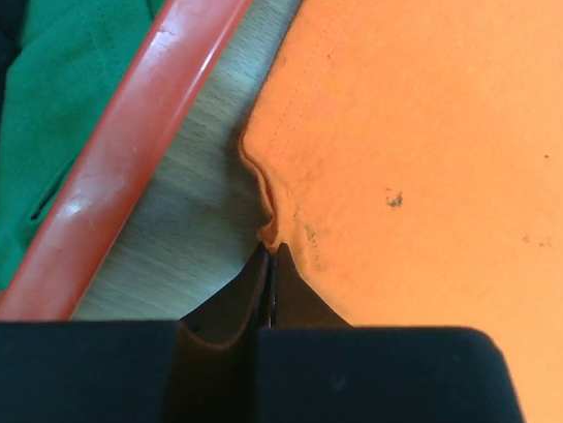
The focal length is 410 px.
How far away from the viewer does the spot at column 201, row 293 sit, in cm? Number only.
17.4

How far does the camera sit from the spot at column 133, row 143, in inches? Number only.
3.3

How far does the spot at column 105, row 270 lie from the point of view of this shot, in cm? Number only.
16.4

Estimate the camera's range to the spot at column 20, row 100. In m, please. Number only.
0.131

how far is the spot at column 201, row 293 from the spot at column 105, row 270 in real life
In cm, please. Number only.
4.0

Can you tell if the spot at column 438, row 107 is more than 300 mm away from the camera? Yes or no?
no

